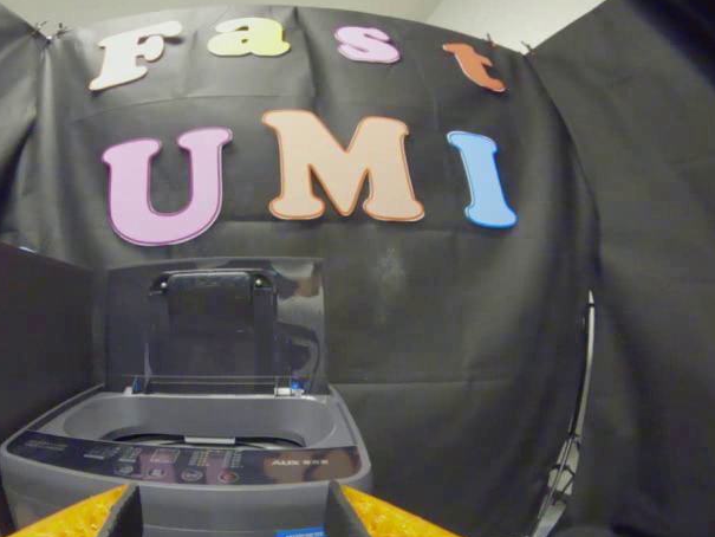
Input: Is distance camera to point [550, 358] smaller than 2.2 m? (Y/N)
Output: Y
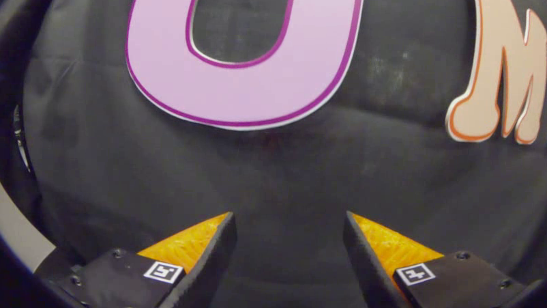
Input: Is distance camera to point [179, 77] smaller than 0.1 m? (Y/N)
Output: N
